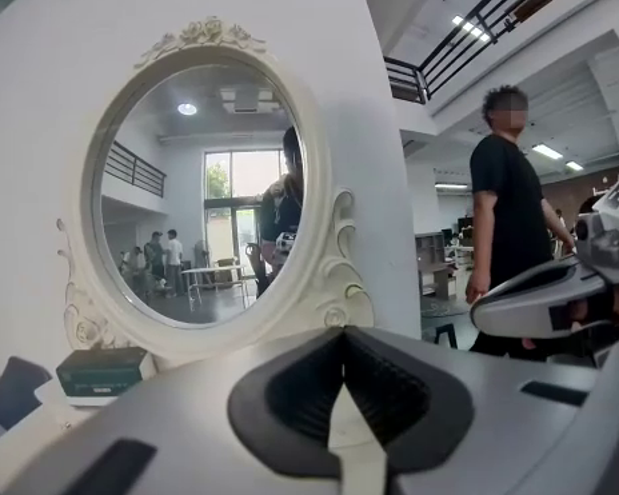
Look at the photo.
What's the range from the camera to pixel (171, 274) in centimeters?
35.5cm
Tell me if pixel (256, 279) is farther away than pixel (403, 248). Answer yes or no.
No
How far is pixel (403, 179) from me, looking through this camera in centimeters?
42.7cm
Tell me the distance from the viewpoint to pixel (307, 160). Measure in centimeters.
34.2cm
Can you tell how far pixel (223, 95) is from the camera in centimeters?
35.4cm
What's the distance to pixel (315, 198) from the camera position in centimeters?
34.1cm
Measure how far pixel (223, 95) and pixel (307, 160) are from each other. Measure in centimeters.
25.0cm
